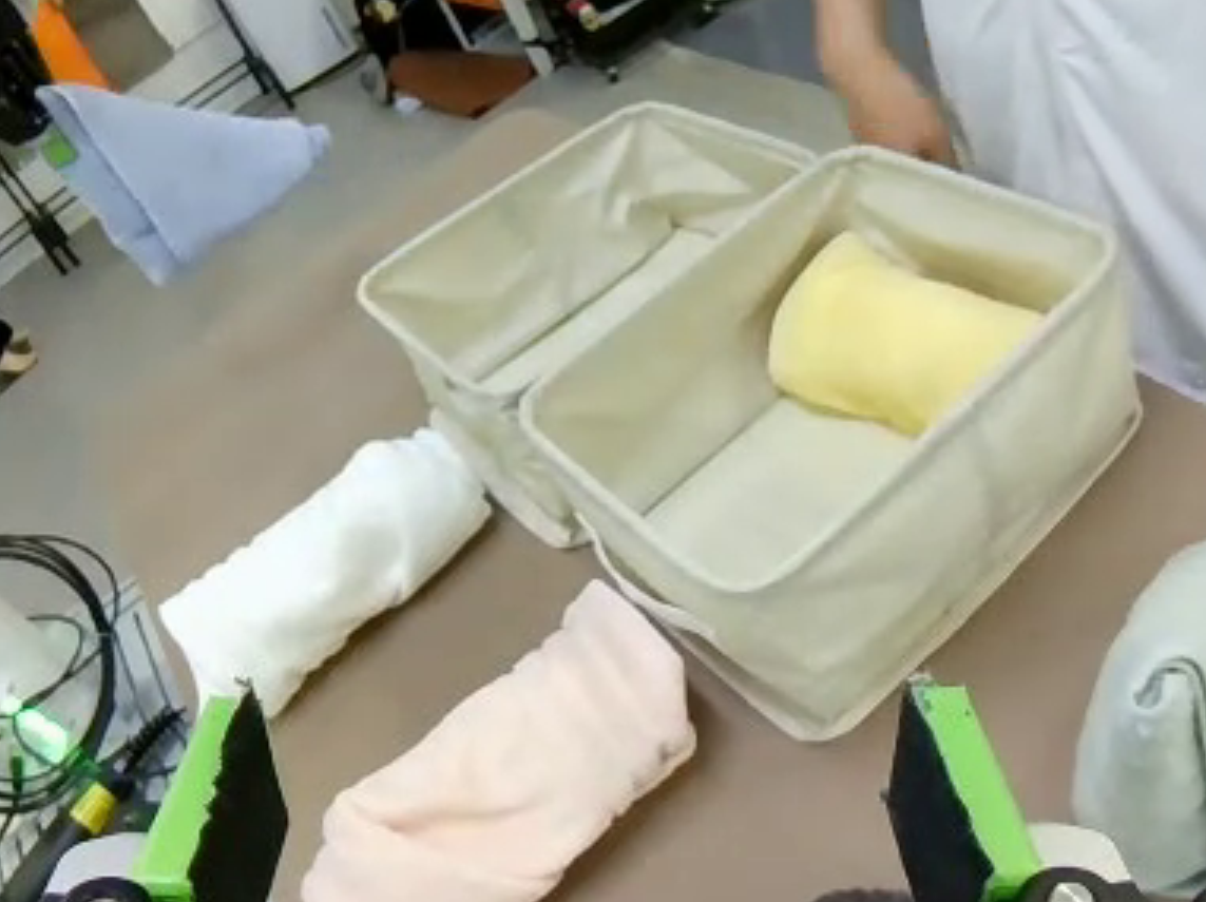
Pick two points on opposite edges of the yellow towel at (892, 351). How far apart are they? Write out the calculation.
Real size ≈ 8.8 cm
Edges: (864, 417), (923, 280)
Apparent size = √((923 − 864)² + (417 − 280)²) = 149 px
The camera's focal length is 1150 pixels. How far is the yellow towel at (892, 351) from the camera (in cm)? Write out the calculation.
Depth = focal length × real size ÷ apparent size = 1150 × 8.8 ÷ 149 = 67.9 cm
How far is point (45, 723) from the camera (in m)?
0.947
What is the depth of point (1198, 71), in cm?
56.7
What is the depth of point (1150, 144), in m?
0.611
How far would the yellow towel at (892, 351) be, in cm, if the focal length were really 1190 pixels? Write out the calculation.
Depth = focal length × real size ÷ apparent size = 1190 × 8.8 ÷ 149 = 70.3 cm
